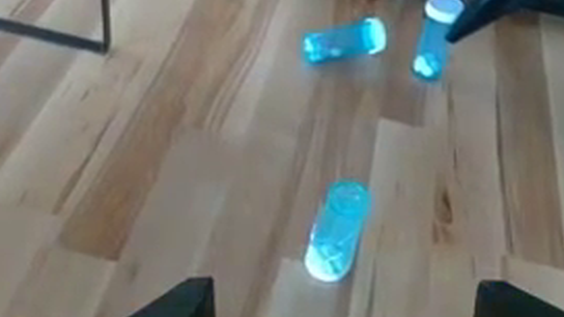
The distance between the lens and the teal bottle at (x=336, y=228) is 13.9 inches.
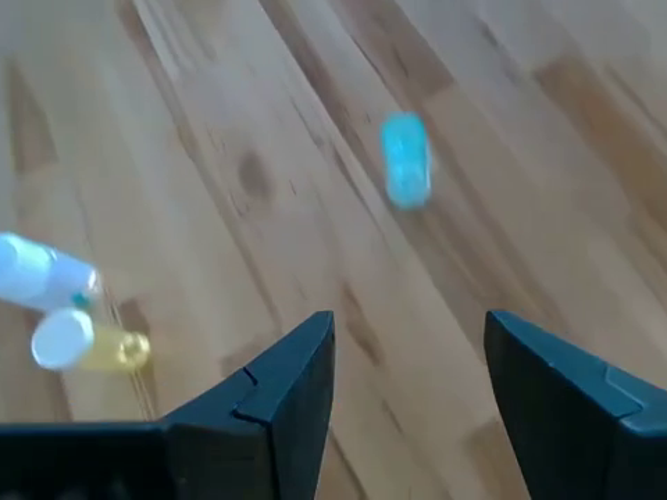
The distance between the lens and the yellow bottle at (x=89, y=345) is 8.7 inches.
